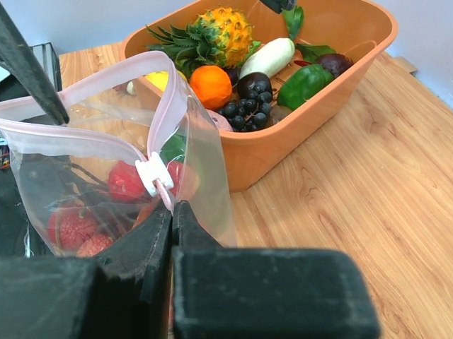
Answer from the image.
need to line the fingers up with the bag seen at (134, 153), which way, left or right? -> Left.
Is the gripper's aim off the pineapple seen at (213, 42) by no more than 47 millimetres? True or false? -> False.
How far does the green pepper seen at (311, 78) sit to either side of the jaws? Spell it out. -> Two hundred three millimetres to the right.
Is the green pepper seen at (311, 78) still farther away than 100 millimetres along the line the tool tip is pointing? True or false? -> True.
